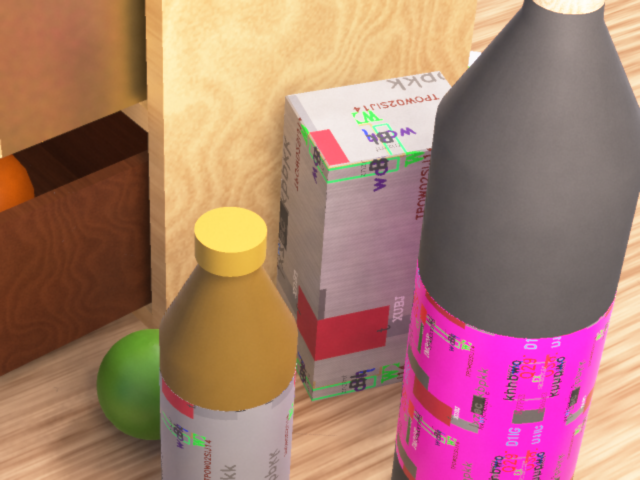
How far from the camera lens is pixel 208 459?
2.243ft

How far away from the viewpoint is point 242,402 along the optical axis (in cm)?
66.1

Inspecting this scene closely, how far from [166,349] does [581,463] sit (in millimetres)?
257

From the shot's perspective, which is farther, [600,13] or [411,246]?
[411,246]

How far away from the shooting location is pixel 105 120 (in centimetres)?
88.2

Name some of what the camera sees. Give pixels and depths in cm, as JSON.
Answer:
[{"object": "box", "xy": [354, 226], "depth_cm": 75.7}]

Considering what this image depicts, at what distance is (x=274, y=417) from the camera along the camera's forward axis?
0.679m

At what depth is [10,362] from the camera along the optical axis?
811 millimetres

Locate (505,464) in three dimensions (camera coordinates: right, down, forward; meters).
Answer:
(0.084, 0.101, 0.696)

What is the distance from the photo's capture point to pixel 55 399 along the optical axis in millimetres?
819

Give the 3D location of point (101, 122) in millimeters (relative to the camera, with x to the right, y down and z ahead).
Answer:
(-126, -68, 887)

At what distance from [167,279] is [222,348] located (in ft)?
0.600

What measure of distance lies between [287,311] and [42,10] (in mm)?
178

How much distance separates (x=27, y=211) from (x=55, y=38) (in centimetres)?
9.5

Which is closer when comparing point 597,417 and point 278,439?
point 278,439

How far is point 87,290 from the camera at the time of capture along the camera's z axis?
0.821 metres

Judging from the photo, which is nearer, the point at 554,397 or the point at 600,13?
the point at 600,13

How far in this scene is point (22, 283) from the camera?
0.785 m
